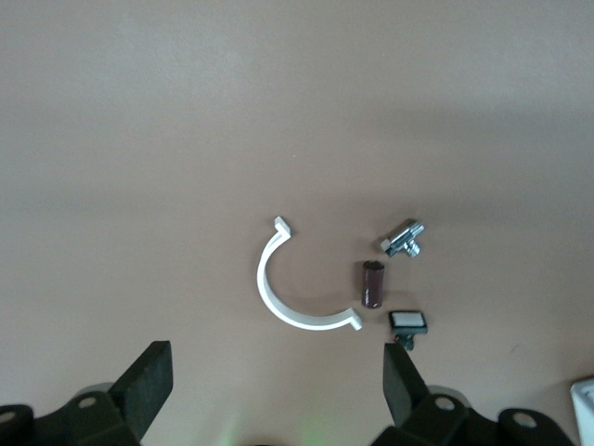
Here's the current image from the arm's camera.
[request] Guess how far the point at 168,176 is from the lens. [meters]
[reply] 0.474 meters.
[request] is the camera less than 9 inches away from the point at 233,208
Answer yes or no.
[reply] No.
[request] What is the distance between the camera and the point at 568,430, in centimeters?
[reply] 59.7 centimeters.
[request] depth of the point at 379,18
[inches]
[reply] 15.6 inches.
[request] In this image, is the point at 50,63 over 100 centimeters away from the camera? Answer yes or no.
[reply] No.
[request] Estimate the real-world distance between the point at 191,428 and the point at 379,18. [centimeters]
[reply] 70.4 centimeters.
